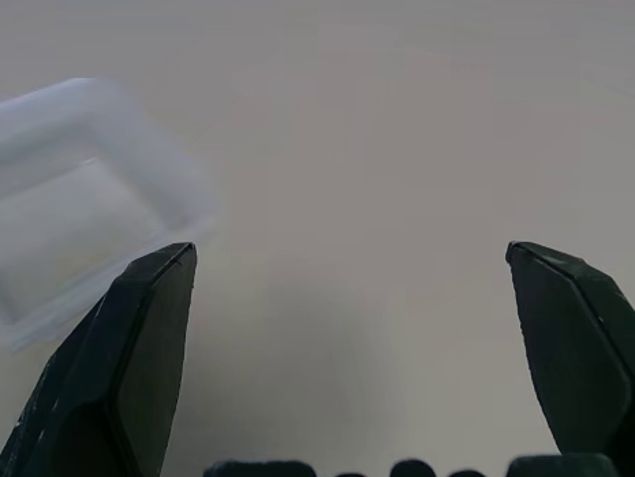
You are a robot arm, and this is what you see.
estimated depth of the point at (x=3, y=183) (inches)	10.7
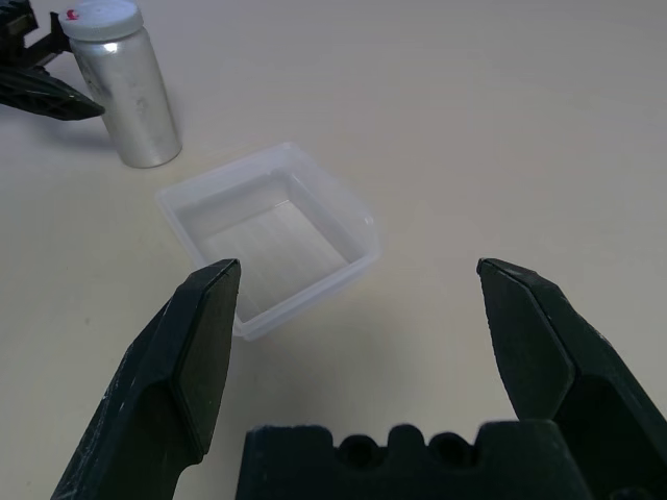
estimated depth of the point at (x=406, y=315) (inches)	9.8
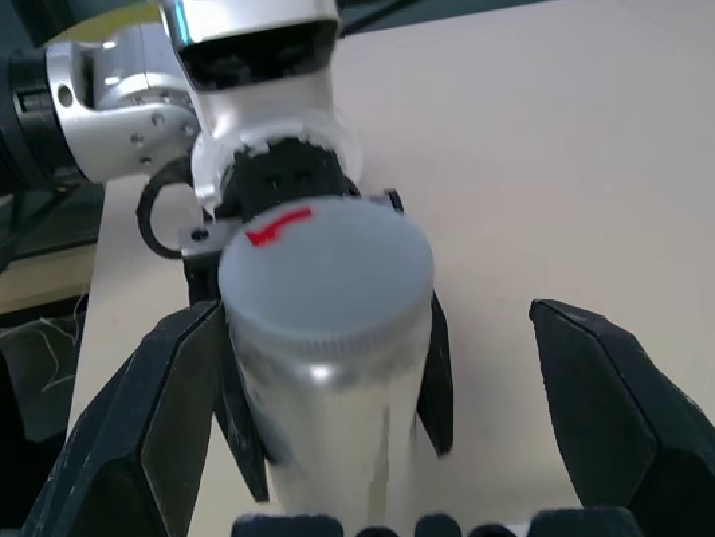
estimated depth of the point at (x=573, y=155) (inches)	17.3
